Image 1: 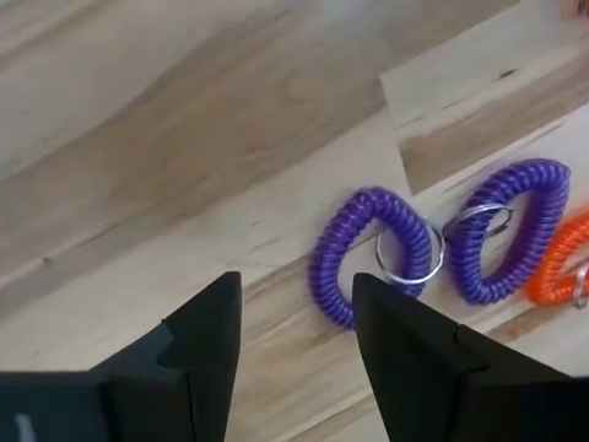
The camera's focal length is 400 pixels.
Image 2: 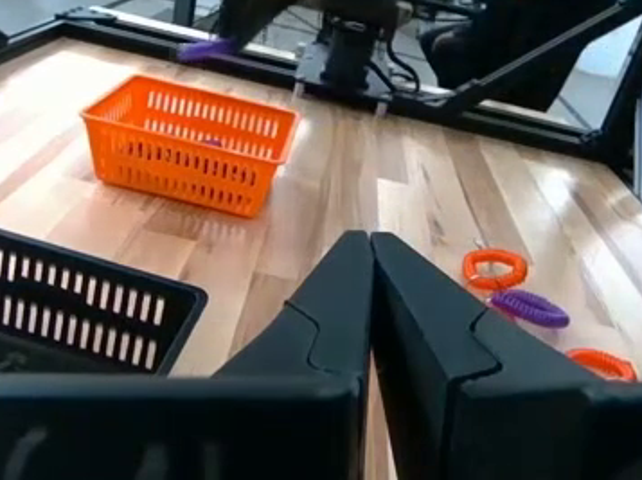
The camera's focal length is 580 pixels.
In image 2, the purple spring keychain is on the right.
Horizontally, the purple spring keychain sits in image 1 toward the right.
